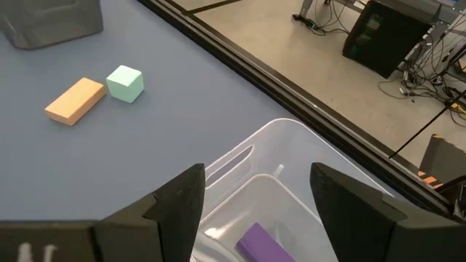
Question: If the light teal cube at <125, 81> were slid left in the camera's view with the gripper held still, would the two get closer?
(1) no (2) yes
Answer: (1)

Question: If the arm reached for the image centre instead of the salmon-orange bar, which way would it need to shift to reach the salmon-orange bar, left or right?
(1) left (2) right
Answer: (1)

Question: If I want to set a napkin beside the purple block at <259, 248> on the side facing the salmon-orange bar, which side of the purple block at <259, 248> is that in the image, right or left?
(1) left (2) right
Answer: (1)

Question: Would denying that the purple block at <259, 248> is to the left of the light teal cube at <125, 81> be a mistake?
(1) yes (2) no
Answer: (2)

